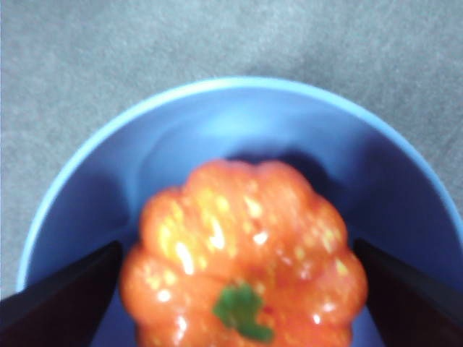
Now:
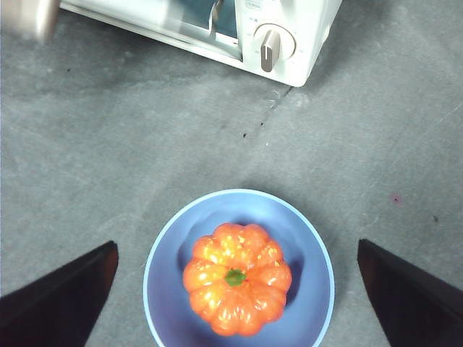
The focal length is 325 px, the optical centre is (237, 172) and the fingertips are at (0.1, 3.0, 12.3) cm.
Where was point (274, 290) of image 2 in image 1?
[333, 334]
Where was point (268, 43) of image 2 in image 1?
out of view
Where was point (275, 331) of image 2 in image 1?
out of view
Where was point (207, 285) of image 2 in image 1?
[172, 324]
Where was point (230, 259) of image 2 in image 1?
[227, 260]
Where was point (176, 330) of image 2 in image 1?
out of view
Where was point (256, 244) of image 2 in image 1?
[291, 221]
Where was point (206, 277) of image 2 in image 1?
[169, 302]
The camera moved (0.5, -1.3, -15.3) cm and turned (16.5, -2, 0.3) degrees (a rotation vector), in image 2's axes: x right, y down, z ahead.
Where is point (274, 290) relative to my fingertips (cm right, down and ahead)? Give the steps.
Match in image 1: (333, 334)
Lens distortion: small
Without the rotation = (333, 334) rotated by (-16.5, 2, -0.3) degrees = (370, 478)
Parallax in y = 478 - 290 = 188 px
Pixels from centre = 478 - 172 = 306 px
Depth = (focal length · move down - pixels from centre · move ahead) / parallax = (325 · (-1.3) - 306 · (-15.3)) / 188 = (-422.5 - (-4681.8)) / 188 = 4259.3 / 188 = 22.7 cm
Right of the camera = (x - centre x) · depth / focal length = (274 - 237) · 22.7 / 325 = 2.6 cm
Down from the camera = (y - centre y) · depth / focal length = (290 - 172) · 22.7 / 325 = 8.2 cm
Offset = (right, down, depth) - fingertips = (2.6, 8.2, 22.7) - (0.1, 3.0, 12.3) = (2.5, 5.2, 10.4) cm
Would closing now pinch that exact spot? no
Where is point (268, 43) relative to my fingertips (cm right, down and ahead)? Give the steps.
Match in image 1: out of view, so can't triangulate
Depth ≈ 25.6 cm
Right of the camera = (x - centre x) · depth / focal length = (268 - 237) · 25.6 / 325 = 2.4 cm
Down from the camera = (y - centre y) · depth / focal length = (43 - 172) · 25.6 / 325 = -10.2 cm
Offset = (right, down, depth) - fingertips = (2.4, -10.2, 25.6) - (0.1, 3.0, 12.3) = (2.3, -13.2, 13.3) cm
Would closing now pinch that exact spot? no
